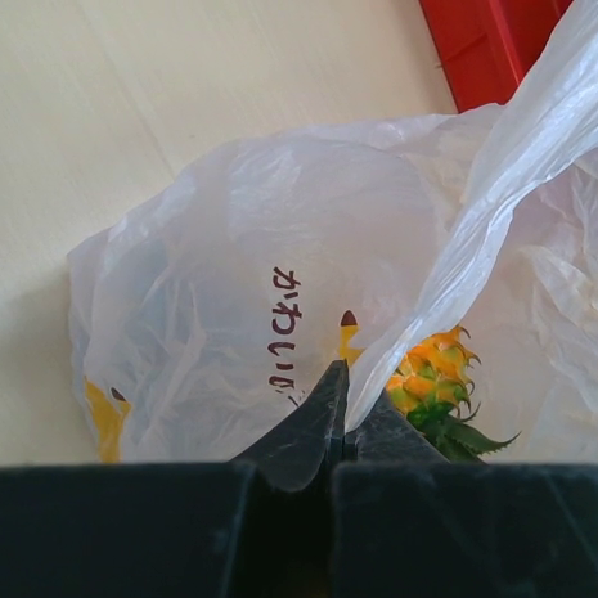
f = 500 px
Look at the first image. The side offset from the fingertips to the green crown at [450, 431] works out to 48 mm to the right.
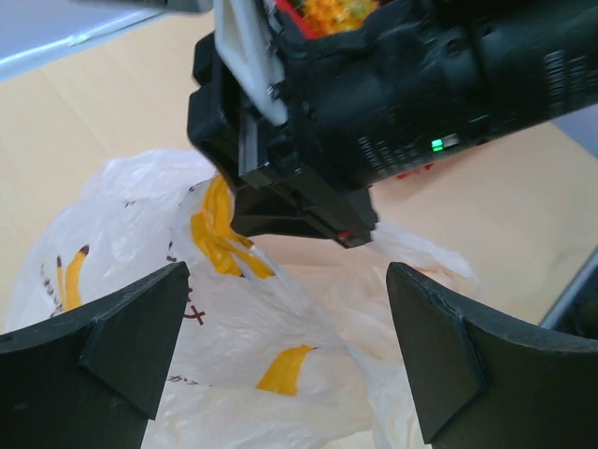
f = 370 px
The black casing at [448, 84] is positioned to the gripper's right.
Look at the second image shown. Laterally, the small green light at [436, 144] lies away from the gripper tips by 52 mm to the right.
